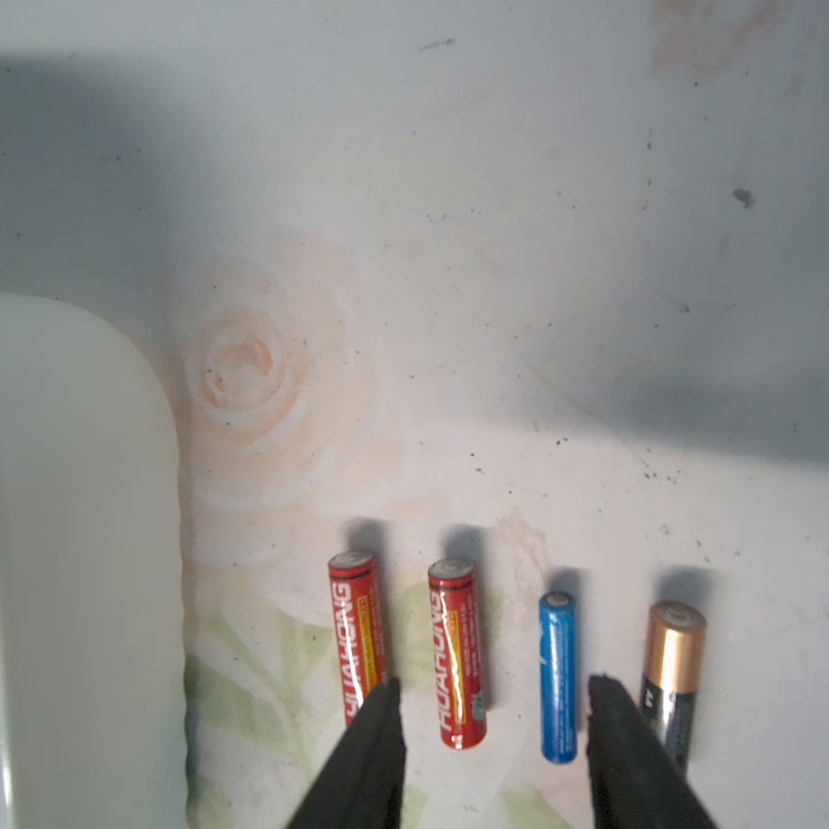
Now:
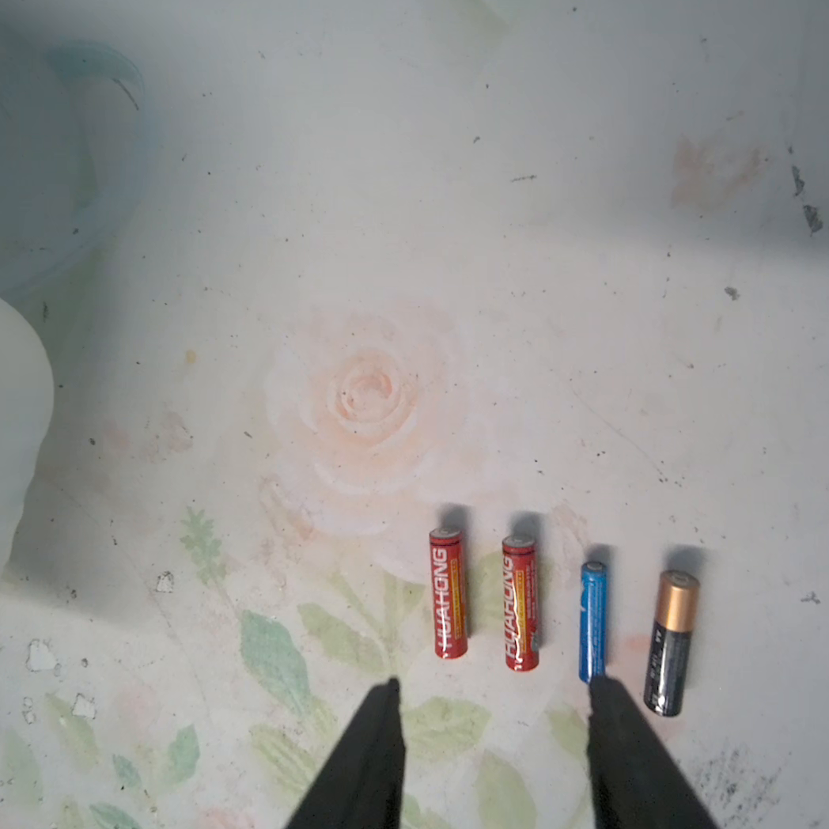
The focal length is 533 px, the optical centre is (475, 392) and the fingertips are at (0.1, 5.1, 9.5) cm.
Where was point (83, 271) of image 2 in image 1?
out of view
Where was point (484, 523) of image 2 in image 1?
[406, 543]
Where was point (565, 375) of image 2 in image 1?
[508, 331]
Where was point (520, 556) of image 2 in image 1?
[452, 591]
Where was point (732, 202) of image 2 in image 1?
[741, 58]
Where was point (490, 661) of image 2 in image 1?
[422, 728]
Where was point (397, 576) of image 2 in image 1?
[295, 617]
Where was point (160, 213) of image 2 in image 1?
out of view
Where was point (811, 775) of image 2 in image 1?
out of view
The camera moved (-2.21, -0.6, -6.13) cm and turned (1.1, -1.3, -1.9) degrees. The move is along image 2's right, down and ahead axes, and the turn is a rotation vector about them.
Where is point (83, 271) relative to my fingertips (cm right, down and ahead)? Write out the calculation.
In image 1: out of view, so can't triangulate
Depth by eye ≈ 25.4 cm
Right of the camera ≈ -18.7 cm
Down from the camera ≈ -5.4 cm
Offset = (right, down, depth) − fingertips = (-18.7, -5.4, 25.4) − (0.1, 5.1, 9.5) = (-18.8, -10.5, 15.9) cm
Between the fingers? no
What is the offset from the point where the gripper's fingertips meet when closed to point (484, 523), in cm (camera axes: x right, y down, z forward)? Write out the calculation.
In image 1: (406, 543)
Lens distortion: small
Without the rotation = (406, 543) rotated by (-1.1, 1.3, 1.9) degrees = (413, 551)
Parallax in x = 413 − 484 = -71 px
Pixels from centre = 413 − 475 = -62 px
Depth = (focal length × move right − pixels from centre × move ahead) ÷ parallax = (533 × (-2.21) − (-62) × (-6.13)) ÷ (-71) = (-1177.93 − 380.06) ÷ (-71) = -1557.99 ÷ (-71) = 21.9 cm
Right of the camera ≈ 0.4 cm
Down from the camera ≈ 5.0 cm
Offset = (right, down, depth) − fingertips = (0.4, 5.0, 21.9) − (0.1, 5.1, 9.5) = (0.3, -0.1, 12.4) cm
Between the fingers? no
